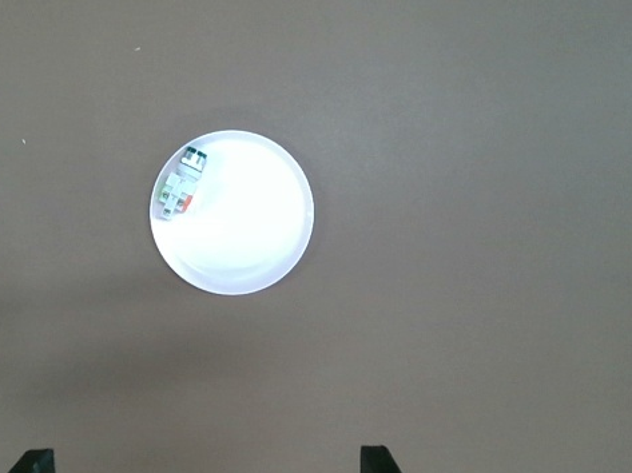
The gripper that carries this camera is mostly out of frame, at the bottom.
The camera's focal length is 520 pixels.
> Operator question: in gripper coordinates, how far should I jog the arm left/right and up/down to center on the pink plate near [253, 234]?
3 cm right, 5 cm up.
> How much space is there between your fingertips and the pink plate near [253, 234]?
45 cm.
